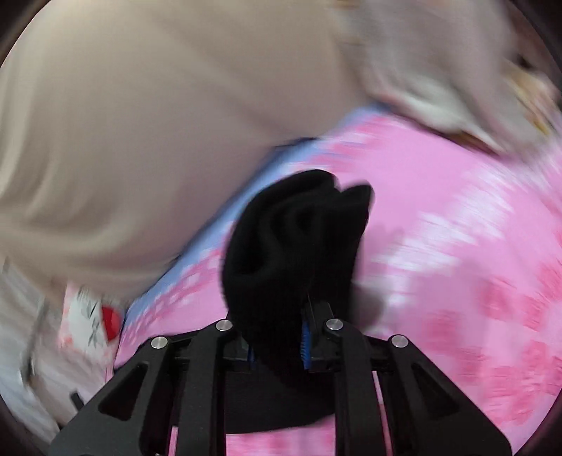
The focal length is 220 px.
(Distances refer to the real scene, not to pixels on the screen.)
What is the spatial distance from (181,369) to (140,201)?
451 millimetres

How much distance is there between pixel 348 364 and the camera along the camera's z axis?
5.5 cm

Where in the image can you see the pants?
[295, 239]

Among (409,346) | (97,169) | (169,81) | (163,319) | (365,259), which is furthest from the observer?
(163,319)

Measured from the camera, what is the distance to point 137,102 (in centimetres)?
28.7

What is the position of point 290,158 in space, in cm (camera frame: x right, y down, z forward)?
(2.6, -15.7, 46.9)

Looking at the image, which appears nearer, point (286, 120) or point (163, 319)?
point (286, 120)

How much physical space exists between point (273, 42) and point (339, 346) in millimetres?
427

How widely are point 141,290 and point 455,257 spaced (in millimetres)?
918

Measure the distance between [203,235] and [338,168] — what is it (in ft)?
1.319

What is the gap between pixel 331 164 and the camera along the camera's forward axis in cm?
36.4

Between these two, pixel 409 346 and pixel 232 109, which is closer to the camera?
pixel 409 346

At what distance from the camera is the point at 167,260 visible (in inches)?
23.78

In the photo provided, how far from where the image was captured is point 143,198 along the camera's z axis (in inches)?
15.92

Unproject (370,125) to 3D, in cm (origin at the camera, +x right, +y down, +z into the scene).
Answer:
(17.0, -19.0, 34.2)

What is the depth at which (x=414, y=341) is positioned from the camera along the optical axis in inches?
5.07

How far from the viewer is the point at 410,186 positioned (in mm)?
222

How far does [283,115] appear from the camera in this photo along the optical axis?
1.265 feet
